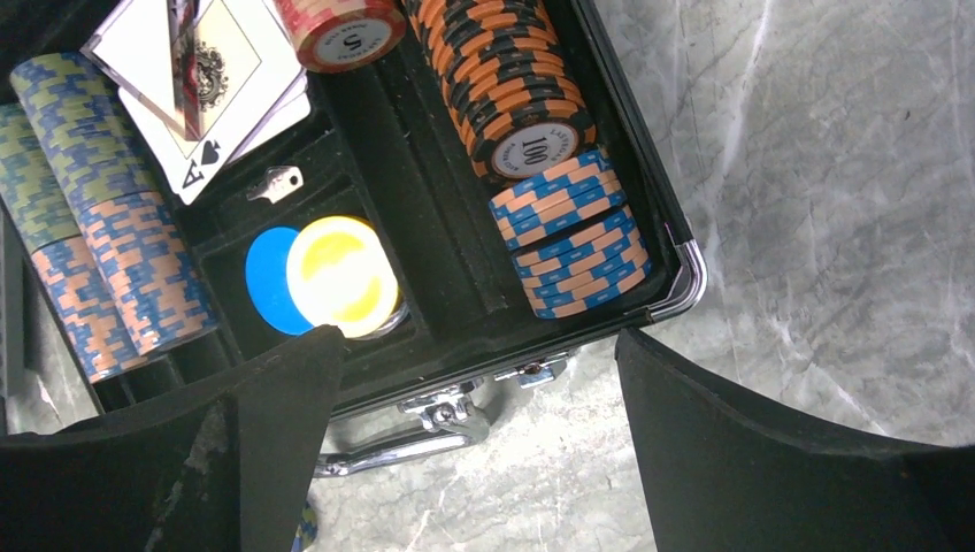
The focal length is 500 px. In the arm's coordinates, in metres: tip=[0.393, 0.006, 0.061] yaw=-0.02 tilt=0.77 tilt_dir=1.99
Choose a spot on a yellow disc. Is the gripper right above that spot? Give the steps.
Yellow disc: at (343, 286)
Spot straight below the gripper: (501, 320)
Error right in the image ≈ -0.072 m
Error up in the image ≈ 0.005 m
Image right, in the arm's axes = (cos(yaw), sin(yaw)) = (cos(-0.02), sin(-0.02)) = (1.000, -0.020)
Image up, in the arm's axes = (-sin(yaw), cos(yaw)) = (0.020, 1.000)
Move = error right × image right + error up × image up = -0.072 × (1.000, -0.020) + 0.005 × (0.020, 1.000) = (-0.072, 0.006) m
New position = tip + move = (0.393, 0.006) + (-0.072, 0.006) = (0.321, 0.012) m
Distance to move = √((-0.072)² + 0.006²) = 0.072 m
Lined up (within 0.02 m)? 0.072 ≥ 0.02, so no
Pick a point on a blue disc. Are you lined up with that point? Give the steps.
Blue disc: at (266, 265)
Spot straight below the gripper: (501, 320)
Error right in the image ≈ -0.120 m
Error up in the image ≈ 0.010 m
Image right, in the arm's axes = (cos(yaw), sin(yaw)) = (cos(-0.02), sin(-0.02)) = (1.000, -0.020)
Image up, in the arm's axes = (-sin(yaw), cos(yaw)) = (0.020, 1.000)
Move = error right × image right + error up × image up = -0.120 × (1.000, -0.020) + 0.010 × (0.020, 1.000) = (-0.120, 0.012) m
New position = tip + move = (0.393, 0.006) + (-0.120, 0.012) = (0.273, 0.018) m
Distance to move = √((-0.120)² + 0.012²) = 0.121 m
Lined up (within 0.02 m)? 0.121 ≥ 0.02, so no
